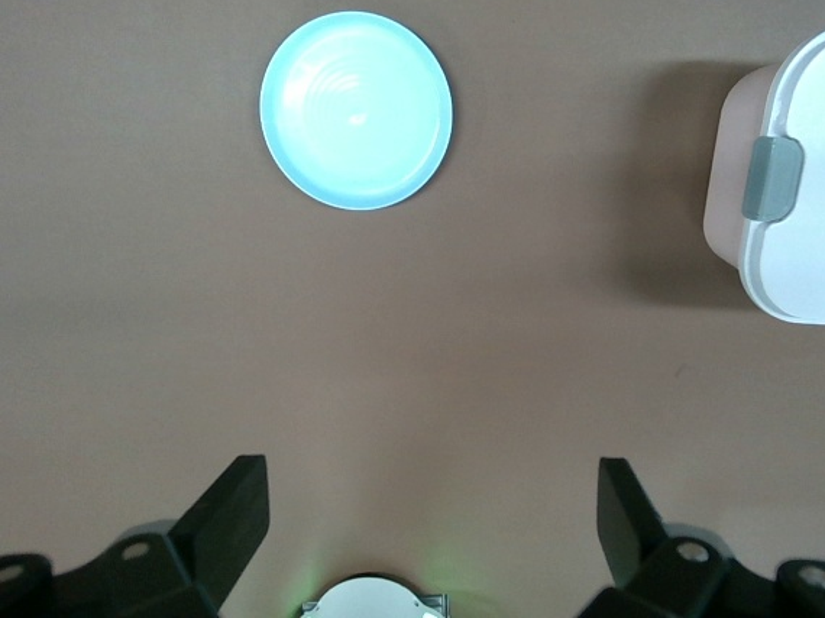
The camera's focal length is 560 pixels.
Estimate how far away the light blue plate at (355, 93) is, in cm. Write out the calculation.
Physical size ≈ 18.4 cm
Edges: (356, 12), (356, 209)
Apparent size = 209 - 12 = 197 px
Depth = focal length × physical size / apparent size = 560 × 18.4 / 197 = 52.3 cm
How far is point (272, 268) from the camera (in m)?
0.60
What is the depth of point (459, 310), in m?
0.62
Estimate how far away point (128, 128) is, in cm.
55.4
